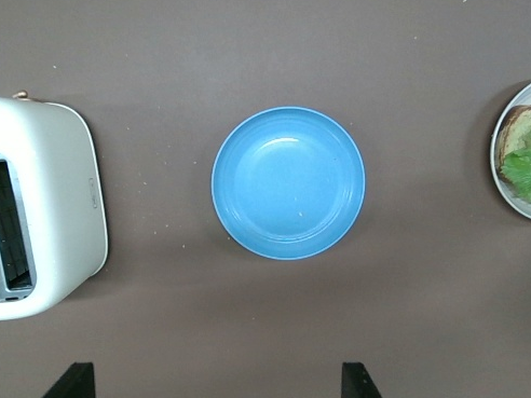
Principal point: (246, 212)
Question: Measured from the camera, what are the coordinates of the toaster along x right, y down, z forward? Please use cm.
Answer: (-21.1, -5.5, 39.3)

